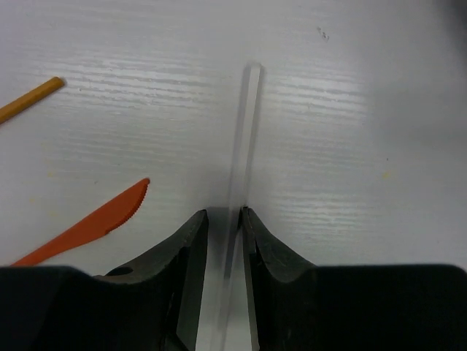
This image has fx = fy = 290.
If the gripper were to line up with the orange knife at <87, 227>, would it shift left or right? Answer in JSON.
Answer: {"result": "left"}
